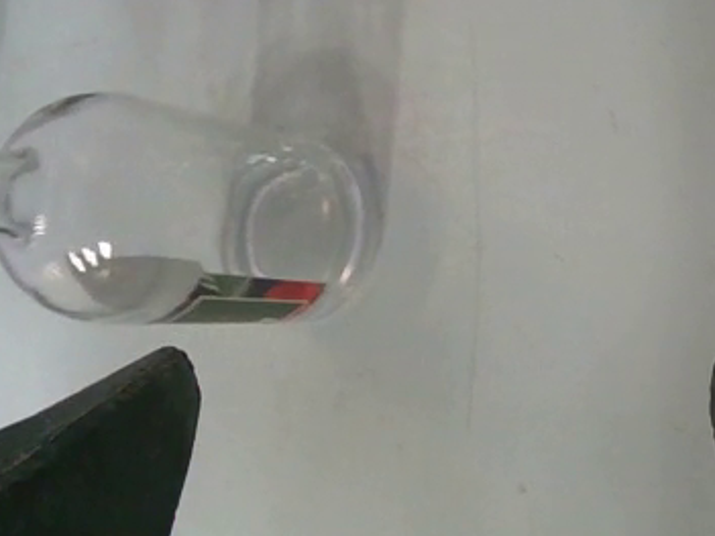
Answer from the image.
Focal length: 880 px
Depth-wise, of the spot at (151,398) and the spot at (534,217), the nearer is the spot at (151,398).
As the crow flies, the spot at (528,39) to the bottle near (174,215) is 176 mm.
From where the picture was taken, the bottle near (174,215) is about 345 mm away.
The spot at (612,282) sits 364 mm from the camera.
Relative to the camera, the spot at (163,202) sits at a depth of 343 mm.
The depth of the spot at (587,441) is 368 mm.
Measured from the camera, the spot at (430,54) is 423 mm away.
